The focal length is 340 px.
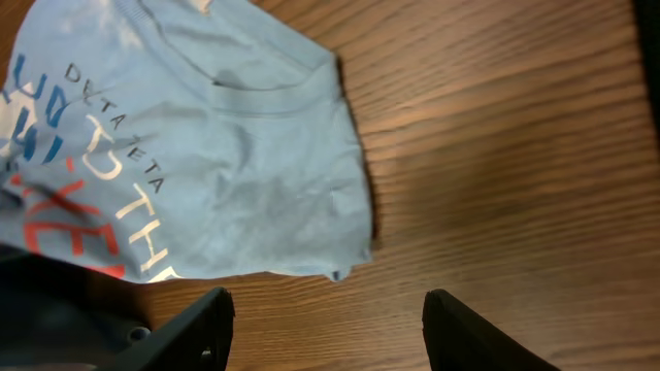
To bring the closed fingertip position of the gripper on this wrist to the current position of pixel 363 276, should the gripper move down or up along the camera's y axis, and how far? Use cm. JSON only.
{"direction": "down", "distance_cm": 2.9}

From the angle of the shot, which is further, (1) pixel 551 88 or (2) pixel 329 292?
(2) pixel 329 292

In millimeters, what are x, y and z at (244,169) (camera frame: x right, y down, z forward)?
(-60, -11, 244)

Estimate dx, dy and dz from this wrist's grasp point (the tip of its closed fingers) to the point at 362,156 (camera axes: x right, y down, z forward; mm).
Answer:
(23, -52, 117)

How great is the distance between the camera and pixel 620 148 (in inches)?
6.52

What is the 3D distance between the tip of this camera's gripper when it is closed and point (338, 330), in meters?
0.17

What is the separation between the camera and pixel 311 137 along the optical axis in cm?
21.8

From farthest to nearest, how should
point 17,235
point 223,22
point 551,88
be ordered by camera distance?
point 17,235, point 223,22, point 551,88

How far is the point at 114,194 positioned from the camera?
0.28 m

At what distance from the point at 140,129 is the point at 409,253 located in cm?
23.0

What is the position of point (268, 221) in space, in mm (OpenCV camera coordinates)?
(-40, 25, 230)

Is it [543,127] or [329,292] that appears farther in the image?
[329,292]

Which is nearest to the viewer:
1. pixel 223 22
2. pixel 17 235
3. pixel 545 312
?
pixel 545 312

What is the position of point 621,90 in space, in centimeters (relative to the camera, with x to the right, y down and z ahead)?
(14.3, -4.6, 16.1)

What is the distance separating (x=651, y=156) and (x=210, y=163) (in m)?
0.26

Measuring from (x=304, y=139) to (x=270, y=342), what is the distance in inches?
6.66

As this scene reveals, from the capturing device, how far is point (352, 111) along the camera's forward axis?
0.692 feet

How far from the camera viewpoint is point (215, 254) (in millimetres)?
240

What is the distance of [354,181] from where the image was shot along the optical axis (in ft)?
0.68

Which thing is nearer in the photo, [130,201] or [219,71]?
[219,71]

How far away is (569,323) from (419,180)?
0.388ft

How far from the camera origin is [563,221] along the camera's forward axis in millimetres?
181

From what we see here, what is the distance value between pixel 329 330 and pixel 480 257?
0.12m

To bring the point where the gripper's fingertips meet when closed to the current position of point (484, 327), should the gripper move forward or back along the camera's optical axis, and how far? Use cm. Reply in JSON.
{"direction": "back", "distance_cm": 2.6}

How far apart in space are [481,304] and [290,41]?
0.669ft

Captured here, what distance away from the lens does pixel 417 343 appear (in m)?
0.23

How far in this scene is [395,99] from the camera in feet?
0.65
